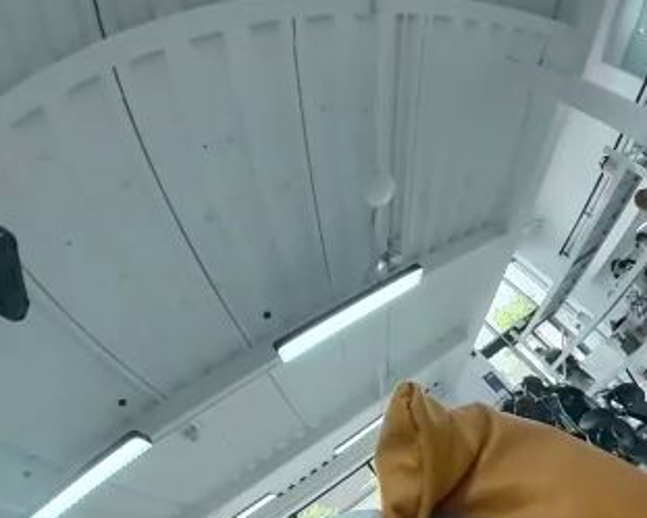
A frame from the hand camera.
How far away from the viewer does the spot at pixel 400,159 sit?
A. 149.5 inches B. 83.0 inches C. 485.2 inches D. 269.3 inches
B
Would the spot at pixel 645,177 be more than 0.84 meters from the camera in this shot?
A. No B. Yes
B
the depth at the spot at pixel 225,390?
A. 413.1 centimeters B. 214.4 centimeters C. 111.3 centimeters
B
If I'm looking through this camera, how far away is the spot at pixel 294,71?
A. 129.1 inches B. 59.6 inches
B
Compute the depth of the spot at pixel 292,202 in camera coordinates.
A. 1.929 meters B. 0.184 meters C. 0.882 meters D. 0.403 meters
A
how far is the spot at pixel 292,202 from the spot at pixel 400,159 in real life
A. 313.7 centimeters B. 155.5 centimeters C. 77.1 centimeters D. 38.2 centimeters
C
